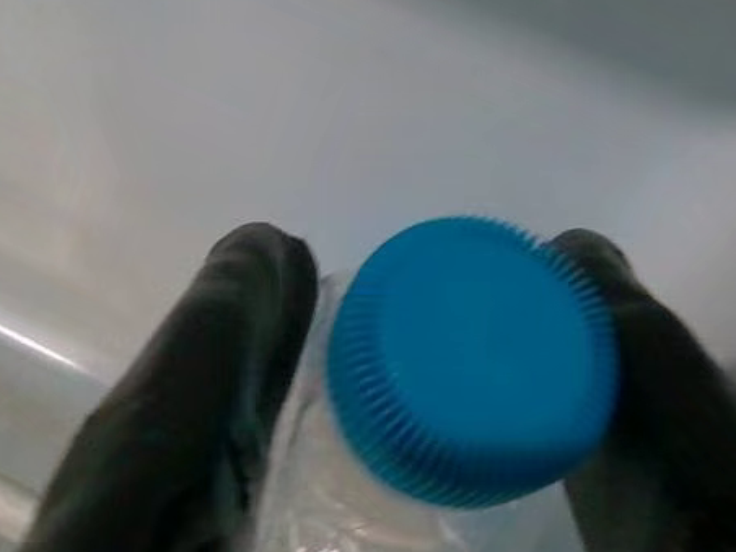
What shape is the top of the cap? Round, like a disc
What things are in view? A blue ribbed cap on a clear plastic bottle, two dark gripper fingers and a pale, blurry background are in view.
How far off is the surface at <440, 341> from whoever took this picture, in inches? Use a full sentence. The camera sees the surface at <440, 341> at a depth of 2.7 in.
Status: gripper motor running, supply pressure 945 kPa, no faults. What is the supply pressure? The supply pressure is 945 kPa.
Range to the blue cap at pixel <473, 359>, in inches? Use a full sentence. The blue cap at pixel <473, 359> has a depth from the camera of 2.7 in.
Give me the depth of the surface at <163, 354>. Use inches. Use a full sentence. The camera sees the surface at <163, 354> at a depth of 2.7 in.
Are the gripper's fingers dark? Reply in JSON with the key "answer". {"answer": "yes"}
Give me the depth of the surface at <455, 500>. Use inches. Use a full sentence. The surface at <455, 500> appears at a camera distance of 2.7 in.
